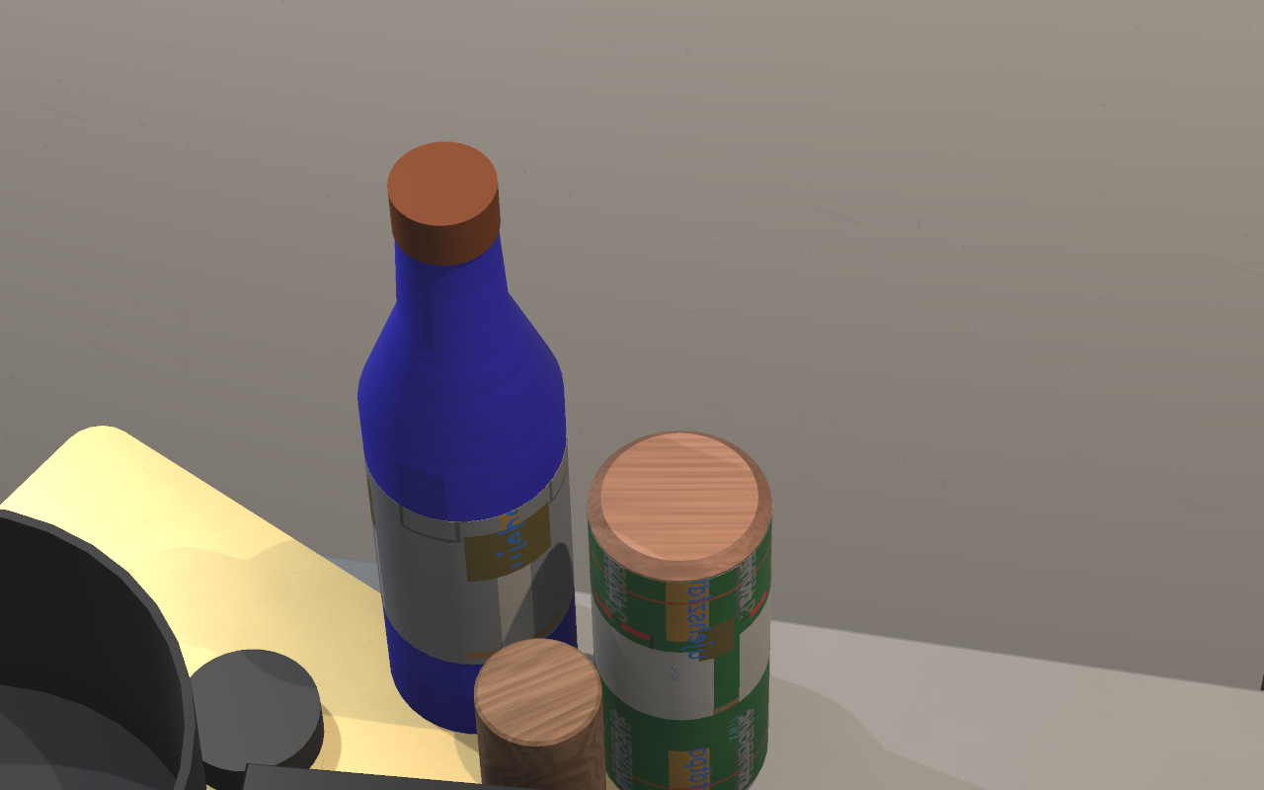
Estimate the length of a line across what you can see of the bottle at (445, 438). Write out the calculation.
True span ≈ 5.8 cm
Endpoints: (364, 448), (565, 425)
Span in the image = √((565 − 364)² + (448 − 425)²) = 202 px
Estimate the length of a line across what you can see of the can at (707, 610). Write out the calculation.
True span ≈ 5.2 cm
Endpoints: (592, 610), (770, 610)
Span in the image = 770 − 592 = 178 px
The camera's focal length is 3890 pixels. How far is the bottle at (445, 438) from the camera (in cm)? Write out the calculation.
Depth = focal length × true span / span in the image = 3890 × 5.8 / 202 = 111.7 cm
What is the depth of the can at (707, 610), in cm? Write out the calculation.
Depth = focal length × true span / span in the image = 3890 × 5.2 / 178 = 113.6 cm
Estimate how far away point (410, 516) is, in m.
1.132
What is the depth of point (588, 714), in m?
1.117
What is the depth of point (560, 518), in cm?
115.7
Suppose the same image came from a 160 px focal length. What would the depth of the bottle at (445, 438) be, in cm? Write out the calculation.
Depth = focal length × true span / span in the image = 160 × 5.8 / 202 = 4.6 cm
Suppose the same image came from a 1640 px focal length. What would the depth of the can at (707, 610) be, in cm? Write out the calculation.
Depth = focal length × true span / span in the image = 1640 × 5.2 / 178 = 47.9 cm
